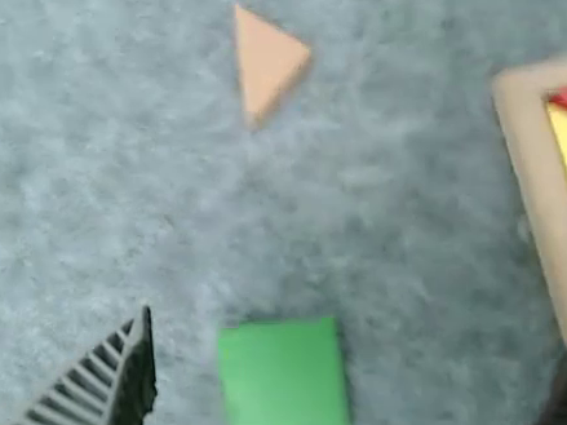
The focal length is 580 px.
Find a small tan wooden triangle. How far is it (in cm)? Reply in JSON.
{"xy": [274, 57], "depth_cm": 18.6}
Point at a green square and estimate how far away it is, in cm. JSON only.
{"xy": [279, 370], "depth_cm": 16.8}
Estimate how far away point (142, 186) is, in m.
0.19
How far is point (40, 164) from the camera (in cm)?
20.3
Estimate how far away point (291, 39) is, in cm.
18.5
